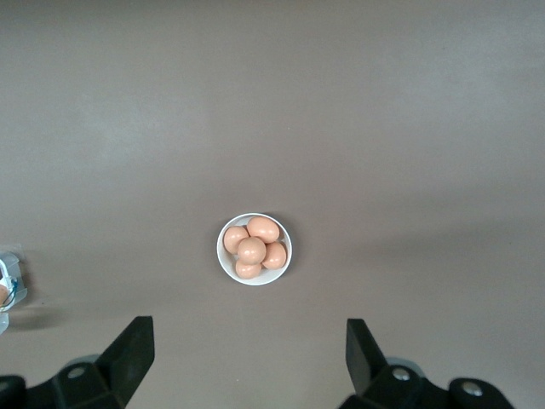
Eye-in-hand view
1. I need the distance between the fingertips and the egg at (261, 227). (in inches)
13.9 inches
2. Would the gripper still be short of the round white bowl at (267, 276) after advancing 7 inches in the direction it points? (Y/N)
Y
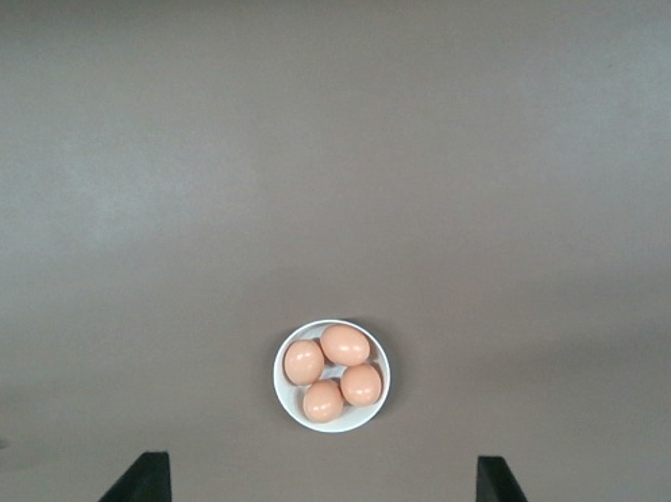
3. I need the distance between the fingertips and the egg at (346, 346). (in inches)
14.3 inches
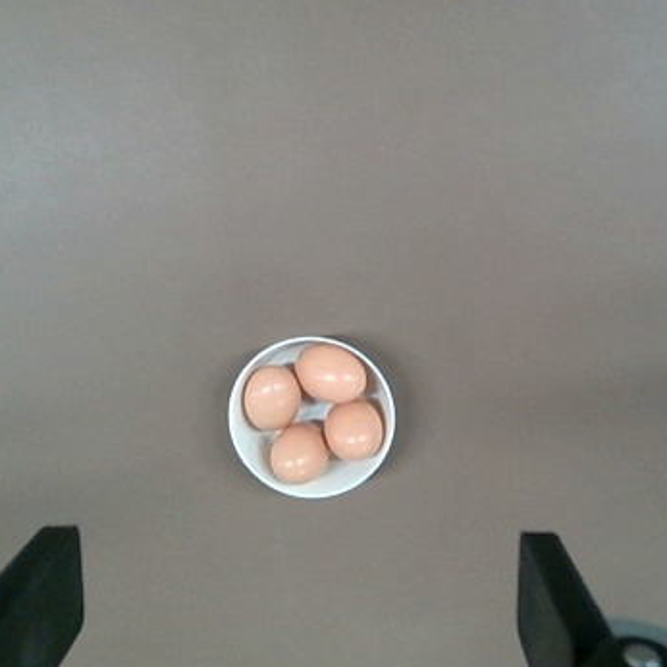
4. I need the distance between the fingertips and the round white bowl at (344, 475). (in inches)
15.1 inches
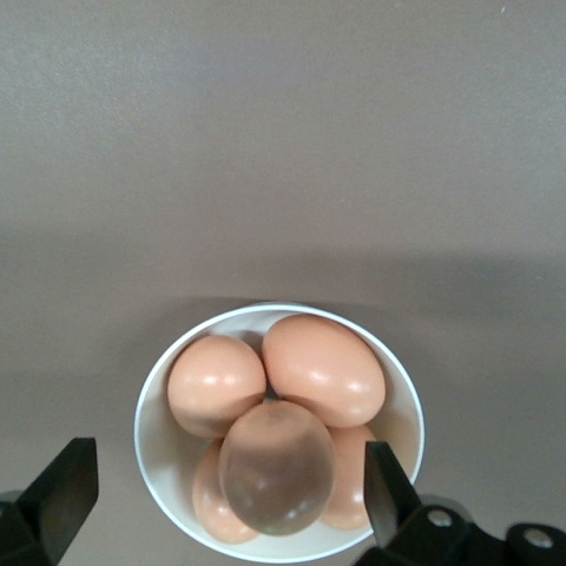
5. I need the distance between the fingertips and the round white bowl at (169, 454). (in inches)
2.0 inches
